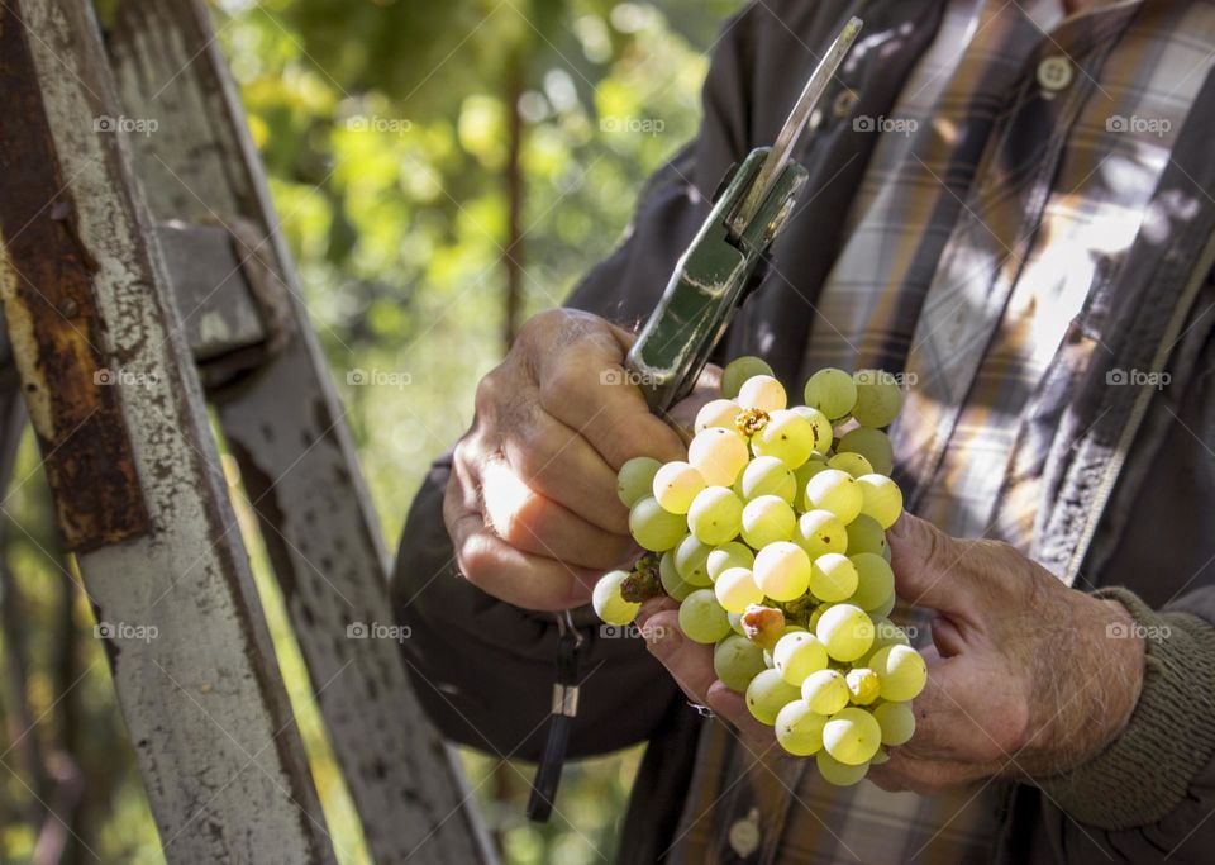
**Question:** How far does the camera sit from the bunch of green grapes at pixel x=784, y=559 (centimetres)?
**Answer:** Roughly 61.6 centimetres.

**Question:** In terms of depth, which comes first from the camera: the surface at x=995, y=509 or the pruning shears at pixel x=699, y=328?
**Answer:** The pruning shears at pixel x=699, y=328.

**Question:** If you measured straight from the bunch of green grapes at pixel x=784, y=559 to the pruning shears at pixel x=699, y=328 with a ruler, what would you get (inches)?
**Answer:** Roughly 4.0 inches.

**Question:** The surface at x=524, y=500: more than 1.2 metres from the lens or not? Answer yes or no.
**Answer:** No.

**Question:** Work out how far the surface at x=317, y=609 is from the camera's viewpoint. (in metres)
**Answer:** Roughly 0.958 metres.

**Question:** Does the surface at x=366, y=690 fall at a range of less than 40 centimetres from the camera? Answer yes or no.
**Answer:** No.

